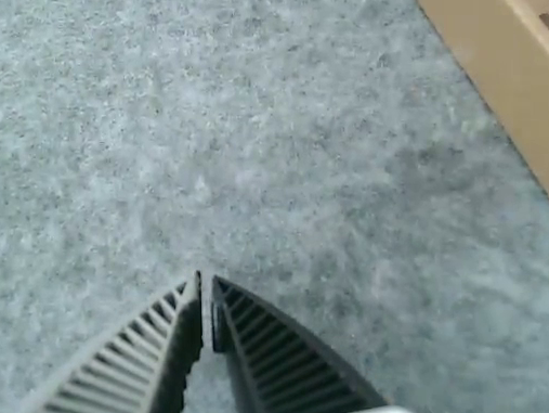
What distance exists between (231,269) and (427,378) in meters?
0.072

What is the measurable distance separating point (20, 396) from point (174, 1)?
175mm

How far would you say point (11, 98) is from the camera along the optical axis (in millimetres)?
206

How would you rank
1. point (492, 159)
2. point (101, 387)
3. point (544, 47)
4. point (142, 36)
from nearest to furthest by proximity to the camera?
point (101, 387) → point (544, 47) → point (492, 159) → point (142, 36)

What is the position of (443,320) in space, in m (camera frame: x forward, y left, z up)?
(0.162, -0.055, -0.037)

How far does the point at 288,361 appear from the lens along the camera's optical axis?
9.7cm

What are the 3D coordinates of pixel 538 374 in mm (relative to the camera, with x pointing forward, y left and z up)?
(155, -82, -52)

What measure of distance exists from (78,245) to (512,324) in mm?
152

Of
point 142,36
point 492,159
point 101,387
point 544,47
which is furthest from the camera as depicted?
point 142,36

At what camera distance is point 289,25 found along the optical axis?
0.217 meters

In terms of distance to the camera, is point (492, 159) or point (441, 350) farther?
point (492, 159)

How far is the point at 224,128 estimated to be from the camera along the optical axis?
195mm

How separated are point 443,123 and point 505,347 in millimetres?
85

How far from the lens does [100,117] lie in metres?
0.199

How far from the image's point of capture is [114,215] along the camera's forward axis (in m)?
0.181

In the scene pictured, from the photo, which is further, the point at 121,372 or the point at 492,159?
the point at 492,159

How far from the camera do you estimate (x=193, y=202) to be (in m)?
0.182

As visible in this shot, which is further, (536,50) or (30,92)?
(30,92)

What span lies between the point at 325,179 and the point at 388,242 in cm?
3.3

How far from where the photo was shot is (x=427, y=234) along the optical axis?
0.175 metres

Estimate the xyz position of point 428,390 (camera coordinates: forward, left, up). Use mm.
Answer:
(154, -48, -57)

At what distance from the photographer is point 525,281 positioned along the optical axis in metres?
0.167
